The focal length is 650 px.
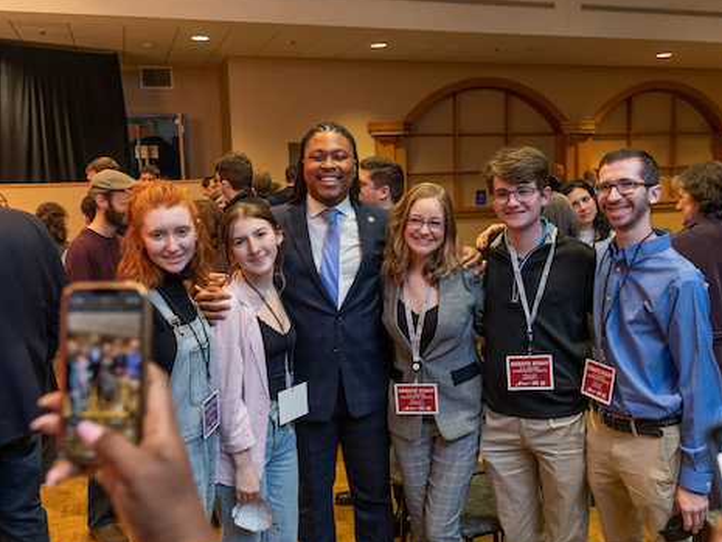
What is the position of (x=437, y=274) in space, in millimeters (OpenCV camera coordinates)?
(265, 11, 2246)

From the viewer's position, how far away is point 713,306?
275 centimetres

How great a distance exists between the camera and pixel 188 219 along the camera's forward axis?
2064mm

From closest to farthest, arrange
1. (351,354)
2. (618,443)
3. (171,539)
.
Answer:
(171,539) → (618,443) → (351,354)

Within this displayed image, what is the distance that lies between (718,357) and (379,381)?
1502mm

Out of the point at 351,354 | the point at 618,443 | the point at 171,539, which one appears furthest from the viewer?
the point at 351,354

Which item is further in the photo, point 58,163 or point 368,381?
point 58,163

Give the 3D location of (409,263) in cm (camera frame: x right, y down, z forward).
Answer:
(17, -3, 234)

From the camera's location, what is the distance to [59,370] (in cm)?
83

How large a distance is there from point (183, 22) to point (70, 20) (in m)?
1.00

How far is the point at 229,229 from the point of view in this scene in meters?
2.25

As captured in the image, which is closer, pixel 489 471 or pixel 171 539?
pixel 171 539

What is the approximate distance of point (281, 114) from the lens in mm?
8572

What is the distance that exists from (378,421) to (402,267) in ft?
1.90

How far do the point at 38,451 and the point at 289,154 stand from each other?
6.52 metres

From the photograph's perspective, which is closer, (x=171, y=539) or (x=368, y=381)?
(x=171, y=539)

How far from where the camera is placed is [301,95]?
8.65 meters

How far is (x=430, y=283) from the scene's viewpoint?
227 cm

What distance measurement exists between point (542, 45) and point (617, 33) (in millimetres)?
898

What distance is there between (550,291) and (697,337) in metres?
0.47

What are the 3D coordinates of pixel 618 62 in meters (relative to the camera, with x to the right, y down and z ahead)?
(3.78, -3.05, 9.39)

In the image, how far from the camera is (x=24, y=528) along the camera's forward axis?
94.3 inches

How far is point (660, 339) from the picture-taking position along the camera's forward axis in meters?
1.91
